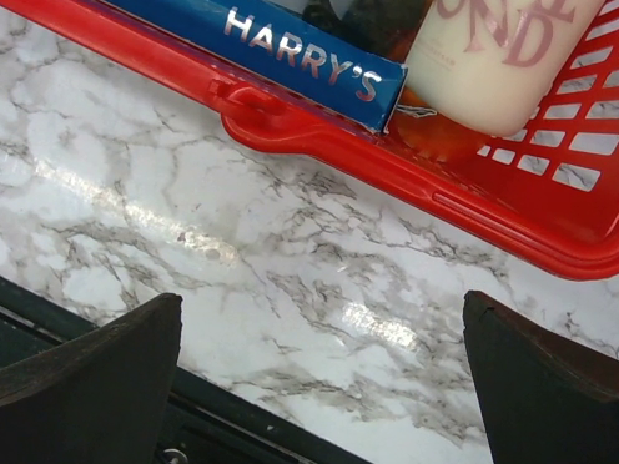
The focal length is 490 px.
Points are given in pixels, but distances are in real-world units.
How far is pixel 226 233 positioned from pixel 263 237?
0.033 m

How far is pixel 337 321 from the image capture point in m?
0.424

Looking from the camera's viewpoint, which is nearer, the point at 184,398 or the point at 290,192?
the point at 290,192

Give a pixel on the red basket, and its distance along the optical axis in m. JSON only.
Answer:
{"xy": [523, 238], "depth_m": 0.164}

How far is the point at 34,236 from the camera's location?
1.468 feet

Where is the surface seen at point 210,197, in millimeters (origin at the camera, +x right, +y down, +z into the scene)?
(-84, -29, 424)

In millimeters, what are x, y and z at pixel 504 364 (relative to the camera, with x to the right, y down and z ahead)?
(44, 30, 106)

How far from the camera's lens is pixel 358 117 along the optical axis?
223 millimetres

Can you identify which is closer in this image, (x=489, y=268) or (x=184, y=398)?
(x=489, y=268)

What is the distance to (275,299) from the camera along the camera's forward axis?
0.429 metres

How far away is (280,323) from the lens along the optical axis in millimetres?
431

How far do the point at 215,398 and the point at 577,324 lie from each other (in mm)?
326

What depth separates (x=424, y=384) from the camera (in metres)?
0.423

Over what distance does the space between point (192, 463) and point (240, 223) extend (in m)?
0.227

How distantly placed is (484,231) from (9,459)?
144 millimetres

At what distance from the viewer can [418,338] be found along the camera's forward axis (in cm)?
41.8

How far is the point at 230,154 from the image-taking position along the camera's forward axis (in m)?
0.417

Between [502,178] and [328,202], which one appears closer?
[502,178]
